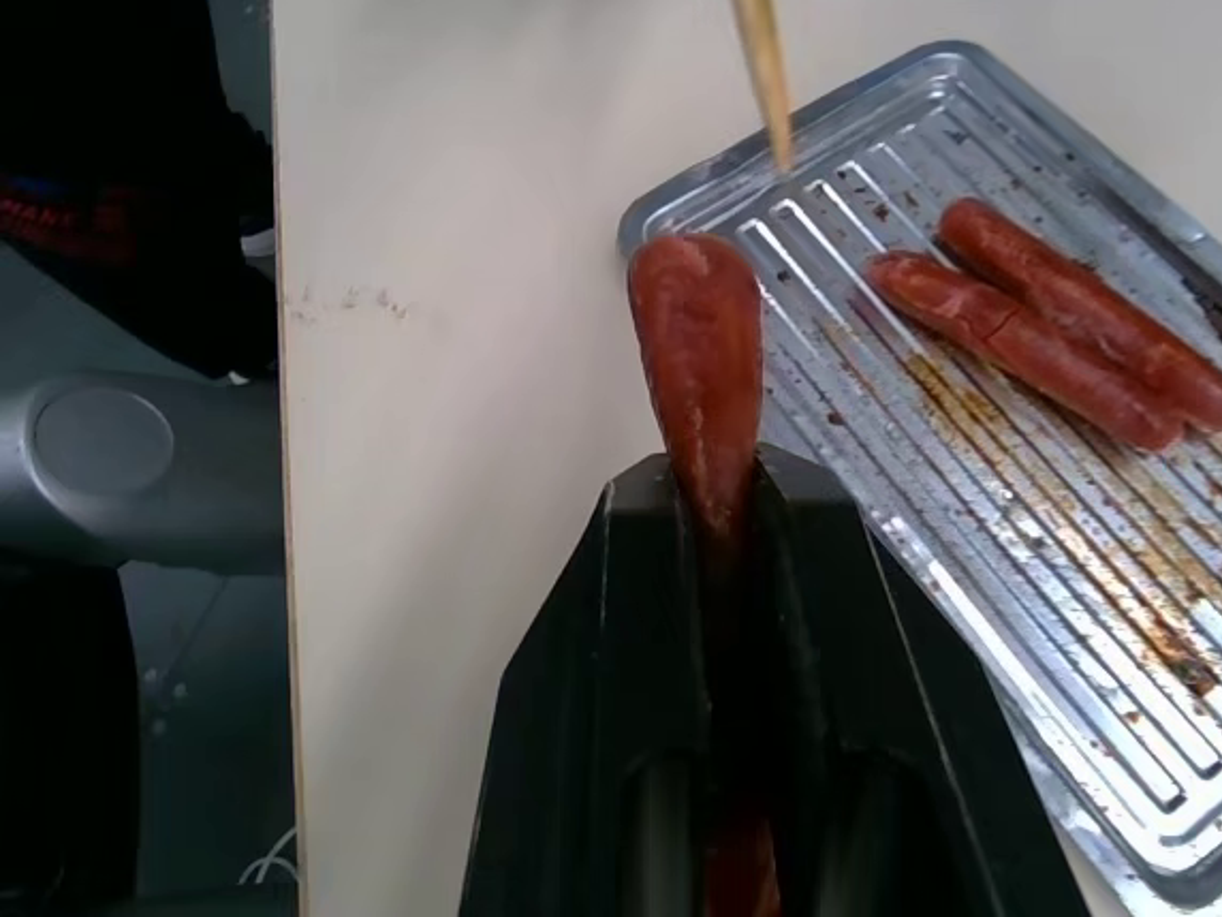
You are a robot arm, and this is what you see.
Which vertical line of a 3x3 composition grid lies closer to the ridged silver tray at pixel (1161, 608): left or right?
right
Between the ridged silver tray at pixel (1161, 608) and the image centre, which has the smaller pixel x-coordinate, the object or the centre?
the centre
